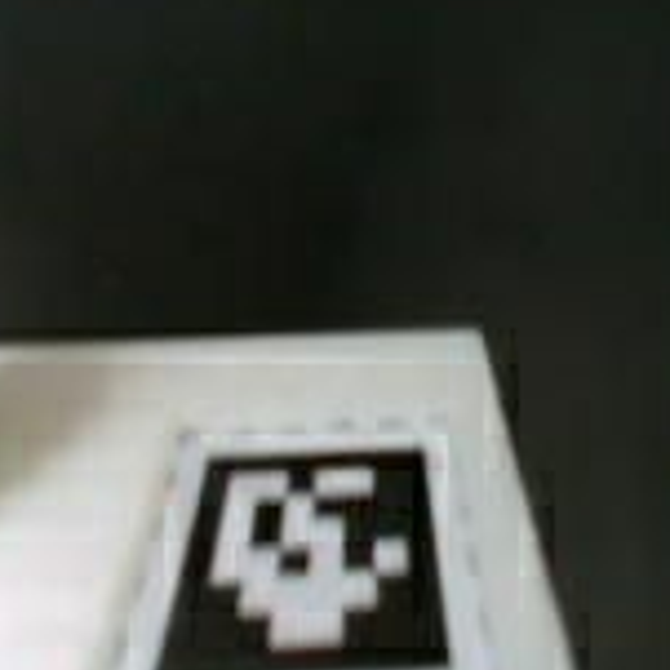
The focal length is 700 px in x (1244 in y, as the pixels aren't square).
Q1. At what distance from the camera does point <565, 352> appear? No need to be exact.
A1. 13 centimeters.

Q2. Depth to point <51, 64>, please. No need to be exact.
A2. 12 centimeters.

Q3. i need the depth for point <321, 68>
No need to be exact.
A3. 12 centimeters.

Q4. Range to point <157, 303>? No need to be exact.
A4. 13 centimeters.

Q5. If I'm looking through this camera, how far away is point <663, 59>? No need to be exact.
A5. 12 centimeters.

